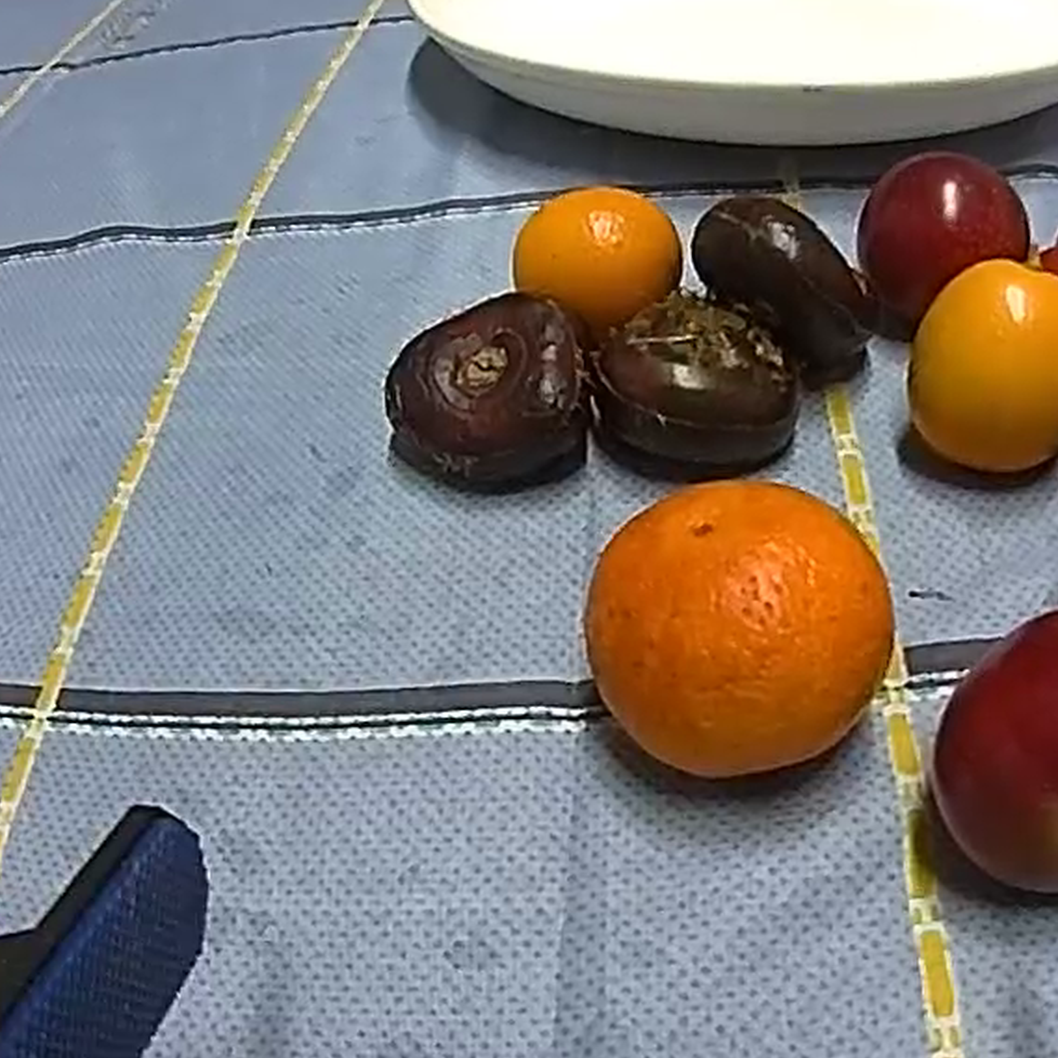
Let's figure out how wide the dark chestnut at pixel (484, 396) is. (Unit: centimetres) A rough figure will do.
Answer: Maybe 4 cm.
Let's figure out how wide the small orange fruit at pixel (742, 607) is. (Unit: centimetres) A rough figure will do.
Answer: Maybe 4 cm.
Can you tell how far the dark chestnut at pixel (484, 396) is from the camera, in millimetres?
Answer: Close to 220 mm.
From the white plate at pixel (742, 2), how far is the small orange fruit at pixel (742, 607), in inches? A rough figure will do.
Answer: I get 13 in.
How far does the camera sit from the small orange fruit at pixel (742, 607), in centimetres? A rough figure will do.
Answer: I'd estimate 16 cm.
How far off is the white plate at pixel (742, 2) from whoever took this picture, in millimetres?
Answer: About 404 mm.
